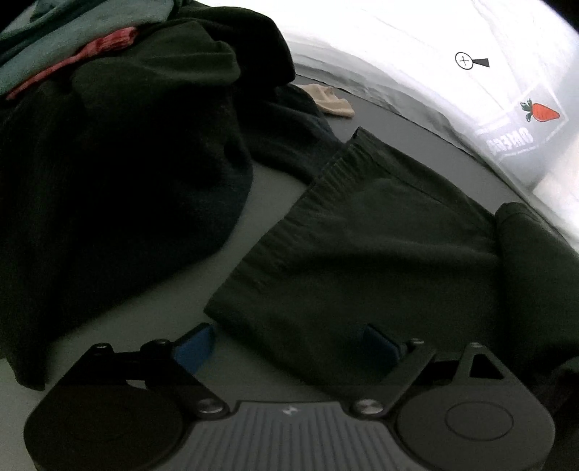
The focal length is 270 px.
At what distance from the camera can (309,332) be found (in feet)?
0.469

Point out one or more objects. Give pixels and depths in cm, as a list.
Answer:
- beige sock (333, 103): 32.6 cm
- grey table (145, 308): 16.1 cm
- dark garment (362, 254): 17.3 cm

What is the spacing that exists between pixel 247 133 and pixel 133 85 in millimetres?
141

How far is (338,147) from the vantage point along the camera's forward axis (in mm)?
262

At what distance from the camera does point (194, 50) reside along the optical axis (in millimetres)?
146

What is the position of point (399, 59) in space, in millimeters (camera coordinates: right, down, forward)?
(179, -294, 304)

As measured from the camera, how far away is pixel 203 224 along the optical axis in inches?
7.09

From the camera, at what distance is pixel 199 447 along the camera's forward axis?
0.043 meters

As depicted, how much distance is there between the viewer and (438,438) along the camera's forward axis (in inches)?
1.61

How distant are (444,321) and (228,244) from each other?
0.537ft

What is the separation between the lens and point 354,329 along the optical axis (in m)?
0.147

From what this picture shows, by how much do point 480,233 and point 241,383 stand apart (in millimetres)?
246

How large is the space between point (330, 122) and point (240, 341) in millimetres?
284

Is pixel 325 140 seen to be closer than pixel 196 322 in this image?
No

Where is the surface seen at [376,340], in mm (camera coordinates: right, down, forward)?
(46, 42, 122)

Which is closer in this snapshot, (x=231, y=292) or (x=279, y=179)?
(x=231, y=292)

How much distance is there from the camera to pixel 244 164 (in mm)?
218
